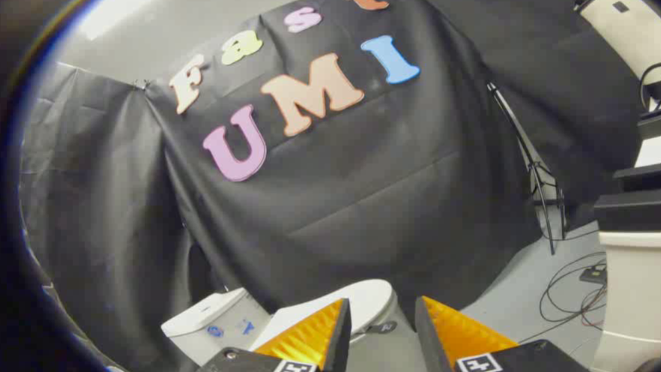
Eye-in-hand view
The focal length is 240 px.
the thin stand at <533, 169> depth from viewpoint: 80 centimeters.
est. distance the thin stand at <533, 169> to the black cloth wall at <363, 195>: 79 centimeters.
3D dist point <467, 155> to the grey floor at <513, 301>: 64 centimeters.
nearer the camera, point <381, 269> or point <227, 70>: Point <381, 269>.
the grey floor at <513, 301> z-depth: 54 centimeters.
